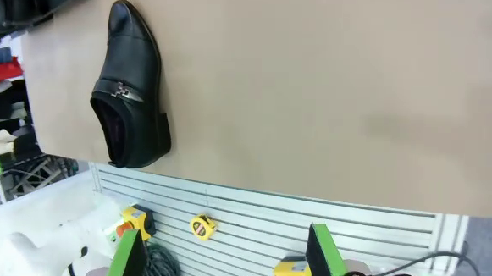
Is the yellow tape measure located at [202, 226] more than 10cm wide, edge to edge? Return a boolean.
false
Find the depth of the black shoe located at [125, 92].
~43cm
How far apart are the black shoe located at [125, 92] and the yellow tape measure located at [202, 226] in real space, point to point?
~39cm
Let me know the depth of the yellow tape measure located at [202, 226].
~70cm
